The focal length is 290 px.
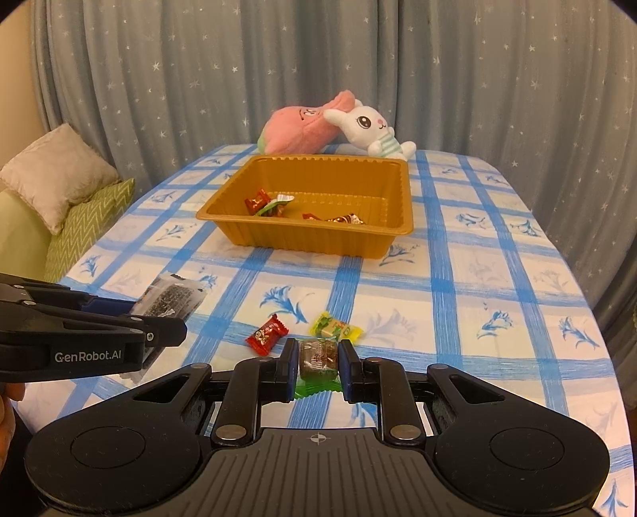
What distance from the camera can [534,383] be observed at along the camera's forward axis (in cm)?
21.5

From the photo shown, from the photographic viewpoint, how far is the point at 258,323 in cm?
30.1

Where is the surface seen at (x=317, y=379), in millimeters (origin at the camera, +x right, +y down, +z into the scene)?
(0, 46, 126)

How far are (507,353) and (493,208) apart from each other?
32.1 cm

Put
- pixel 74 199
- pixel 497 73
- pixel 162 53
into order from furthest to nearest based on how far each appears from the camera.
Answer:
pixel 74 199 → pixel 162 53 → pixel 497 73

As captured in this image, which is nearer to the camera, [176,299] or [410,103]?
[176,299]

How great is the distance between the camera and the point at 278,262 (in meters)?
0.376

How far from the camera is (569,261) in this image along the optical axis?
851 millimetres

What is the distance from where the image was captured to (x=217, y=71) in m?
0.711

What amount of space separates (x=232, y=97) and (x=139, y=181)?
1.926 ft

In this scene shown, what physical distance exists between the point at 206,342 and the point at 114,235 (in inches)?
13.63

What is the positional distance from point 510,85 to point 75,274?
3.572 feet

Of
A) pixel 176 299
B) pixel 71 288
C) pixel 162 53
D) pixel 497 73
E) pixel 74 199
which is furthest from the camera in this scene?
pixel 74 199

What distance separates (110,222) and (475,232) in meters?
1.017

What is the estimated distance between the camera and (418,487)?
0.040 m

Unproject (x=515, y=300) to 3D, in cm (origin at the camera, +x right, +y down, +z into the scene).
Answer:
(23.6, 3.0, 30.0)

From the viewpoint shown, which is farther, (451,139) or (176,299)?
(451,139)

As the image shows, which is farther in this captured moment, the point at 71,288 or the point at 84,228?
the point at 84,228

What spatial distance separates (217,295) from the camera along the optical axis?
0.334 m

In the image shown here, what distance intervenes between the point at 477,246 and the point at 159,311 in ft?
1.302

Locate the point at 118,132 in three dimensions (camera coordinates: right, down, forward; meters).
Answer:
(-0.802, -0.573, 0.894)

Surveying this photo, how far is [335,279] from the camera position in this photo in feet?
1.136

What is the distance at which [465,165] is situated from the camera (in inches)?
24.91
